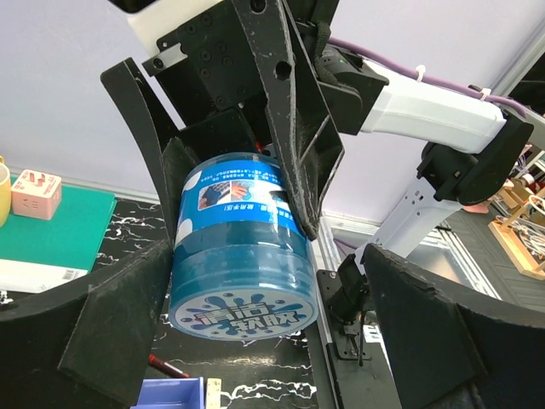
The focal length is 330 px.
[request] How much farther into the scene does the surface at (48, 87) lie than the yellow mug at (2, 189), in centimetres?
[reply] Around 10.2 cm, I think.
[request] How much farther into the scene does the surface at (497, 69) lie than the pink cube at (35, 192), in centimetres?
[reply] Around 15.4 cm, I think.
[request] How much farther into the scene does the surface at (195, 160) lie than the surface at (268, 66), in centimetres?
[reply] Around 5.7 cm, I think.
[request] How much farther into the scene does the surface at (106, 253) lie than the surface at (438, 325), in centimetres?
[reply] Around 50.9 cm, I think.
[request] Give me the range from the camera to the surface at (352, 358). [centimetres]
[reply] I'd estimate 60.4 cm.
